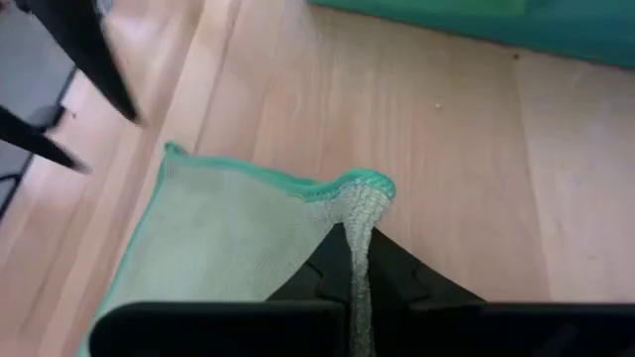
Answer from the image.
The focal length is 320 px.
Farther one, the spot at <332, 146> or the spot at <92, 172>? The spot at <92, 172> is farther.
i need the depth for the spot at <174, 289> Maybe 17.7cm.
Which one is closer up, the spot at <594, 175> or the spot at <418, 157>? The spot at <594, 175> sits closer.
Please tell me the depth of the spot at <384, 130> as seen from the camera. It's roughly 16.4cm from the lens.
What's the depth to the spot at <319, 18>? Roughly 22.2cm.
